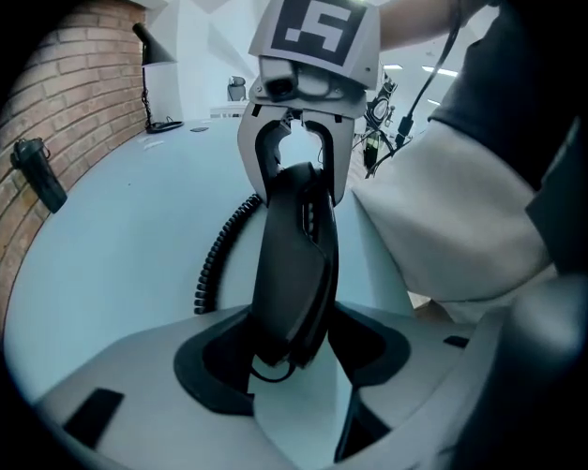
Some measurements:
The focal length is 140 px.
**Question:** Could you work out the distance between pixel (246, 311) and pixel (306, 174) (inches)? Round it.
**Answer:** 5

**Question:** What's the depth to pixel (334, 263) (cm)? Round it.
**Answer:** 10

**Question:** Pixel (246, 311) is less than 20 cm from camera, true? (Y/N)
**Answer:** Y

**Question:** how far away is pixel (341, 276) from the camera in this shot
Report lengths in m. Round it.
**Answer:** 0.13

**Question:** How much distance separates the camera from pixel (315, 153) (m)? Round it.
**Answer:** 0.32

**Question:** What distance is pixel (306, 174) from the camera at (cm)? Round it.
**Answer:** 14

